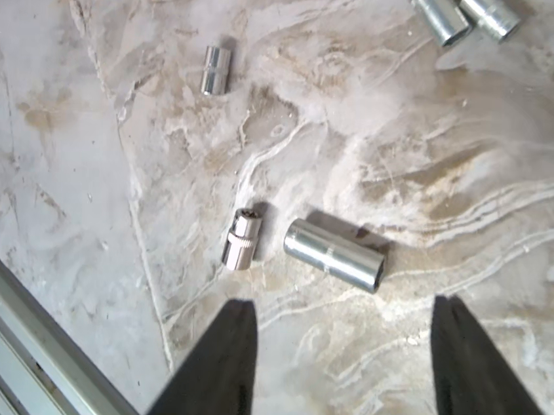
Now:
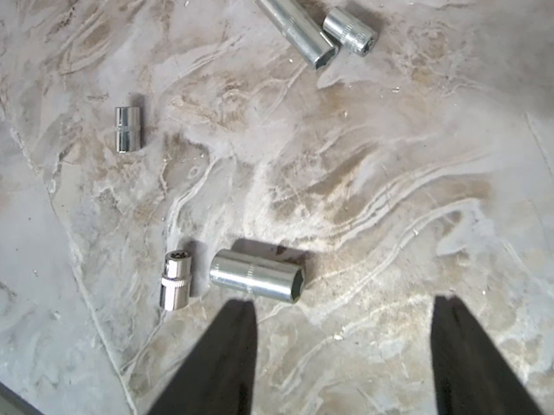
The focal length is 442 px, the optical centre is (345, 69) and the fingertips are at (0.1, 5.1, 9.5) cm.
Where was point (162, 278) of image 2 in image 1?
[228, 234]
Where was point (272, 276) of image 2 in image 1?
[353, 260]
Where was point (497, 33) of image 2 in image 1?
out of view
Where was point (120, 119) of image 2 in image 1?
[210, 59]
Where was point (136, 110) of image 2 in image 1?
[227, 53]
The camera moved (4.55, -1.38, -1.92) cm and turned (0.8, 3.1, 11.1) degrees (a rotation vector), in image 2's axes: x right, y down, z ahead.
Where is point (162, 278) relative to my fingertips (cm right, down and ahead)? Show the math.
Match in image 1: (228, 234)
Lens distortion: small
Without the rotation = (228, 234) rotated by (-0.8, -3.1, -11.1) degrees = (237, 266)
Shift in x = 237 - 162 = 75 px
Pixels from centre = 237 - 345 = -108 px
Depth = (focal length × move right - pixels from centre × move ahead) / shift = (442 × 4.55 - (-108) × (-1.92)) / 75 = (2011.1 - 207.36) / 75 = 1803.74 / 75 = 24.0 cm
Right of the camera ≈ -10.0 cm
Down from the camera ≈ 10.6 cm
Offset = (right, down, depth) - fingertips = (-10.0, 10.6, 24.0) - (0.1, 5.1, 9.5) = (-10.1, 5.5, 14.5) cm
Between the fingers? no
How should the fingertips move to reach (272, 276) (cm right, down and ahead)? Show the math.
Match in image 1: (353, 260)
Lens distortion: small
Without the rotation = (353, 260) rotated by (-0.8, -3.1, -11.1) degrees = (367, 264)
Shift in x = 367 - 272 = 95 px
Pixels from centre = 367 - 345 = 22 px
Depth = (focal length × move right - pixels from centre × move ahead) / shift = (442 × 4.55 - 22 × (-1.92)) / 95 = (2011.1 - (-42.24)) / 95 = 2053.34 / 95 = 21.6 cm
Right of the camera ≈ -3.6 cm
Down from the camera ≈ 9.4 cm
Offset = (right, down, depth) - fingertips = (-3.6, 9.4, 21.6) - (0.1, 5.1, 9.5) = (-3.7, 4.3, 12.1) cm
Between the fingers? no
